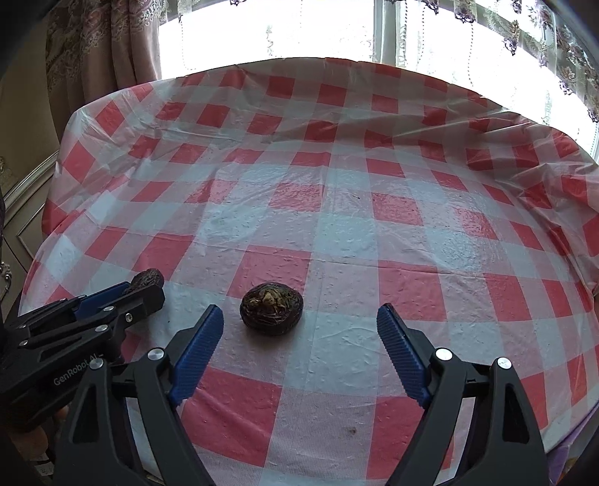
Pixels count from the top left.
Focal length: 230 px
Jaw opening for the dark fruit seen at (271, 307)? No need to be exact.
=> 38 mm.
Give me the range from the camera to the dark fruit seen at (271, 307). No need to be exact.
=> 136 mm.
